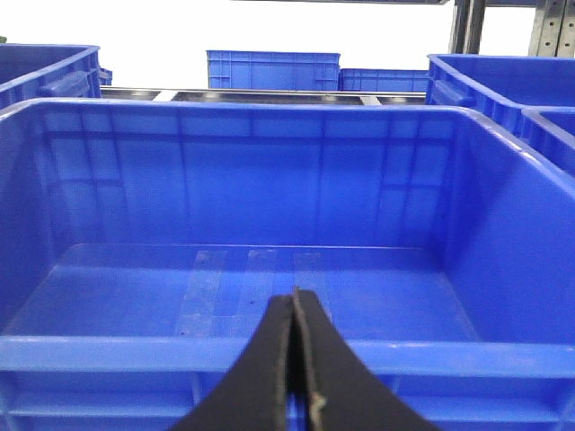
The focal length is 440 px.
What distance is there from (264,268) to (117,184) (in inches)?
6.69

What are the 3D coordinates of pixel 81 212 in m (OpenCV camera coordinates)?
(-0.216, 0.006, 0.456)

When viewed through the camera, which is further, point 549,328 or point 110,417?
point 549,328

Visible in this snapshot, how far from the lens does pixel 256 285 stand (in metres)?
0.421

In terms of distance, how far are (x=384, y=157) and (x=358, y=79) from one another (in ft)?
3.586

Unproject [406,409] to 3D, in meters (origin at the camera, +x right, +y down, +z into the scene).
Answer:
(0.017, 0.030, 0.066)

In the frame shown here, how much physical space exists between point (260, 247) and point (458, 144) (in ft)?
0.732

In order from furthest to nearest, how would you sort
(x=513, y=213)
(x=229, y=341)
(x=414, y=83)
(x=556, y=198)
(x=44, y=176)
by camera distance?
(x=414, y=83), (x=44, y=176), (x=513, y=213), (x=556, y=198), (x=229, y=341)

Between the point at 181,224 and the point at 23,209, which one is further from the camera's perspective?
the point at 181,224

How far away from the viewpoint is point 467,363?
0.478 ft

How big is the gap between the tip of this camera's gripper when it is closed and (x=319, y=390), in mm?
46

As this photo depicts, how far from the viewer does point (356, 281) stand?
1.412ft

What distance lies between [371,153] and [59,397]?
0.333 meters

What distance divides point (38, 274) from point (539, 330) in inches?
16.35

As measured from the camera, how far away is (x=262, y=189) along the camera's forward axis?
0.445 m

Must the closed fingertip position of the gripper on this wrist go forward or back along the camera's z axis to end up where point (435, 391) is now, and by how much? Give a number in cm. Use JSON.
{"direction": "forward", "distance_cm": 4.6}

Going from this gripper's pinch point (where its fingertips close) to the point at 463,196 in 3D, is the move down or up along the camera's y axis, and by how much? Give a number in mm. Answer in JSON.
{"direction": "up", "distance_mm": 41}

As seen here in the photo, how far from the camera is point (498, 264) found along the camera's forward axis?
1.120 feet

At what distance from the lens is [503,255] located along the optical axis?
0.334 metres

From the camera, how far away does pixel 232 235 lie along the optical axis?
0.470 m

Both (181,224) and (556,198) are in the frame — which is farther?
(181,224)

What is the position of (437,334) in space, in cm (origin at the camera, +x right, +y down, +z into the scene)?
(12.3, 10.7, 37.1)

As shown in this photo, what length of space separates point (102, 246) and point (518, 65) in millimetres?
640

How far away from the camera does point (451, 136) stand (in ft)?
1.372

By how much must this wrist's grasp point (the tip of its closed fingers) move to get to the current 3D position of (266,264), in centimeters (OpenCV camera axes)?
(-2.6, 2.8, 33.2)

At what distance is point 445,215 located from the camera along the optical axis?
17.33 inches

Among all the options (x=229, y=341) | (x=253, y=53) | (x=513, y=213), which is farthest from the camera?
(x=253, y=53)
